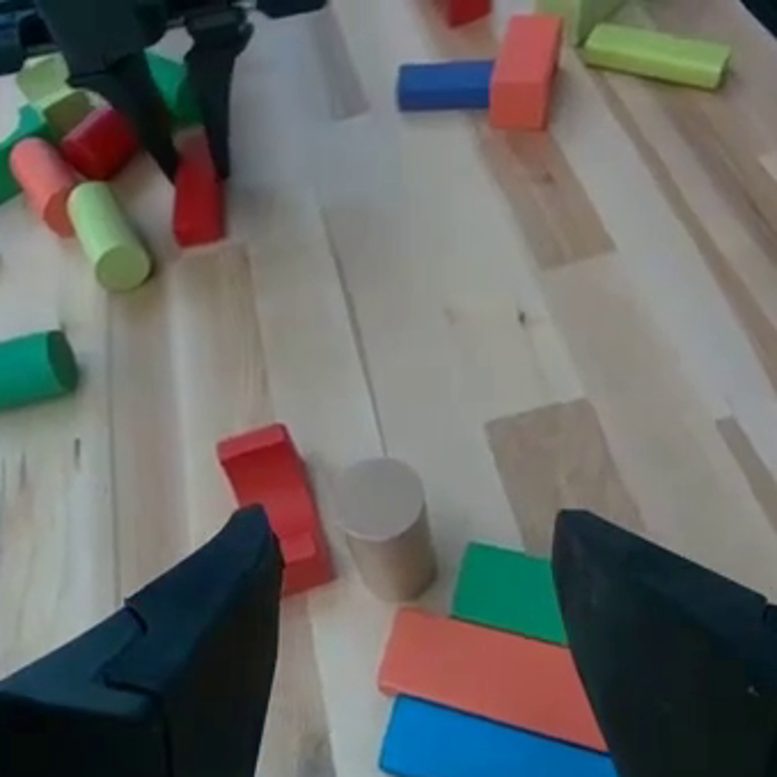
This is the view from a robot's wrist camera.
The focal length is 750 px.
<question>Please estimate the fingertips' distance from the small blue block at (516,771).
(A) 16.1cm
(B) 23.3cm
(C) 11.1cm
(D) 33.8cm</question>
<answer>A</answer>
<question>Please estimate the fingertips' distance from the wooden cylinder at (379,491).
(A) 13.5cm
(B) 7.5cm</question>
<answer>A</answer>
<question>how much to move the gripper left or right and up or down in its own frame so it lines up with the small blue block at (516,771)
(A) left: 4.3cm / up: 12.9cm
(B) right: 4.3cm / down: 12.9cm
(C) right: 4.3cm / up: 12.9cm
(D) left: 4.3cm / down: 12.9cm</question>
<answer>B</answer>
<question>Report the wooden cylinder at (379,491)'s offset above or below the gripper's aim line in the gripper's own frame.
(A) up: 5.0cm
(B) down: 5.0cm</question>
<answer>B</answer>
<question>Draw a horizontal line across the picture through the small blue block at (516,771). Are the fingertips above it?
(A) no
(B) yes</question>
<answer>B</answer>
